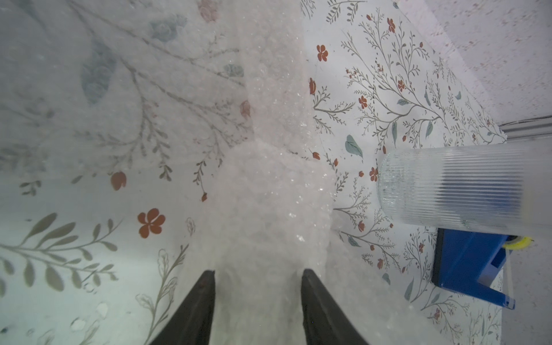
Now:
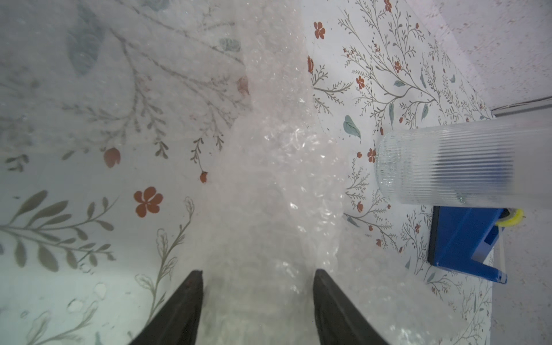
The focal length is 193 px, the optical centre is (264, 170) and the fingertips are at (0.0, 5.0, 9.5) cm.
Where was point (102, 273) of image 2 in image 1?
[105, 292]
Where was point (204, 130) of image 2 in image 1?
[207, 153]
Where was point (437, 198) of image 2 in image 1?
[440, 221]
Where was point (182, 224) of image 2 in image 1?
[182, 245]
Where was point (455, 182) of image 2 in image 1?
[459, 206]
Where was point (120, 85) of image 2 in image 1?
[128, 112]
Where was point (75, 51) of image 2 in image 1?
[88, 82]
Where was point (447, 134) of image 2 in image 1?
[452, 157]
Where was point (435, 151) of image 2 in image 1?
[439, 174]
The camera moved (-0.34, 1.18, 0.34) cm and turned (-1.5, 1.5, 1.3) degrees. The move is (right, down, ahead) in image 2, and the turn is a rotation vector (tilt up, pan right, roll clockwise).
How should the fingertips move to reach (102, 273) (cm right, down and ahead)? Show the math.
Match in image 1: (105, 292)
Lens distortion: small
Corrected for the turn = (105, 292) rotated by (1.5, -1.5, -1.3) degrees = (102, 291)
Disparity in y = 291 − 273 = 18 px
Pixels from centre = 291 − 170 = 121 px
Depth = (focal length × move down − pixels from centre × move ahead) / disparity = (193 × 1.18 − 121 × 0.34) / 18 = (227.74 − 41.14) / 18 = 186.6 / 18 = 10.4 cm
Right of the camera ≈ -8.7 cm
Down from the camera ≈ 5.2 cm
Offset = (right, down, depth) − fingertips = (-8.7, 5.2, 10.4) − (0.0, 5.0, 9.5) = (-8.7, 0.2, 0.9) cm
Would the fingertips close on that exact spot? no
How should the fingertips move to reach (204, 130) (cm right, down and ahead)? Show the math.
Match in image 1: (207, 153)
Lens distortion: small
Corrected for the turn = (207, 153) rotated by (1.5, -1.5, -1.3) degrees = (201, 149)
Disparity in y = 149 − 130 = 19 px
Pixels from centre = 149 − 170 = -21 px
Depth = (focal length × move down − pixels from centre × move ahead) / disparity = (193 × 1.18 − (-21) × 0.34) / 19 = (227.74 − (-7.14)) / 19 = 234.88 / 19 = 12.4 cm
Right of the camera ≈ -3.8 cm
Down from the camera ≈ -2.4 cm
Offset = (right, down, depth) − fingertips = (-3.8, -2.4, 12.4) − (0.0, 5.0, 9.5) = (-3.8, -7.4, 2.9) cm
Would the fingertips close on that exact spot? no
